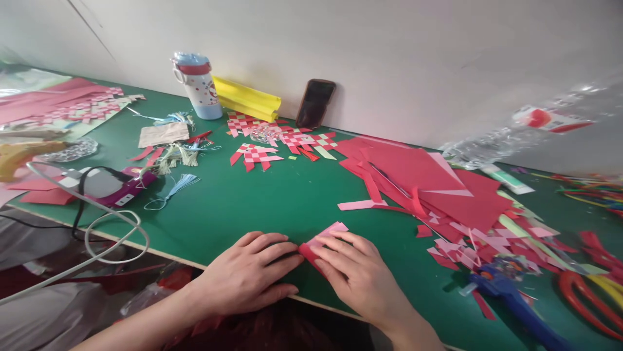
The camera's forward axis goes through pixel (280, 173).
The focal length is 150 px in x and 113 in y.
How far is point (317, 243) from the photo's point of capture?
9.88 inches

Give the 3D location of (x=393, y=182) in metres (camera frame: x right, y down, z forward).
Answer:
(0.281, 0.029, 0.380)

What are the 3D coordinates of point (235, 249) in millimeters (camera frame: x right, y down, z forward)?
(-68, 149, 228)

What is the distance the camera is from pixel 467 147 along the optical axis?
408 millimetres

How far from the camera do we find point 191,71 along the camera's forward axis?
0.372 metres

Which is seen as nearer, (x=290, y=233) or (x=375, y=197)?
(x=290, y=233)

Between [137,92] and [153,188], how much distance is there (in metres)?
0.588

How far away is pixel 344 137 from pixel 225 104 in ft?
1.382

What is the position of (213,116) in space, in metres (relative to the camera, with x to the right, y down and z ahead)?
(-0.216, -0.245, 0.491)

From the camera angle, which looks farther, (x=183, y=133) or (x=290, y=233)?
(x=183, y=133)

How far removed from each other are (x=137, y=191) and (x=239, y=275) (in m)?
0.284

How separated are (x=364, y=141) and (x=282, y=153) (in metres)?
0.280

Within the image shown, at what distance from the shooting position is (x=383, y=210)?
1.067 ft

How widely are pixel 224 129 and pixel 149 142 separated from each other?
20.3 centimetres

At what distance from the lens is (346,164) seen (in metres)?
0.411

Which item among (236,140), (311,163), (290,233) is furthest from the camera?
(236,140)

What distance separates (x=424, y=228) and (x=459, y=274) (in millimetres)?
95

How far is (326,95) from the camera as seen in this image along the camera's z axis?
42.6cm

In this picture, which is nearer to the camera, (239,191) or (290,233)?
(290,233)

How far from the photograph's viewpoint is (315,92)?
430mm

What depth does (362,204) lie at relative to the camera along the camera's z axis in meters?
0.328

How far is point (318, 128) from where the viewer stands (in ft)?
1.664

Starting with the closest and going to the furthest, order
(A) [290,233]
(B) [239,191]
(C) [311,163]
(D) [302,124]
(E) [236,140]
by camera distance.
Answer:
(A) [290,233]
(B) [239,191]
(C) [311,163]
(E) [236,140]
(D) [302,124]
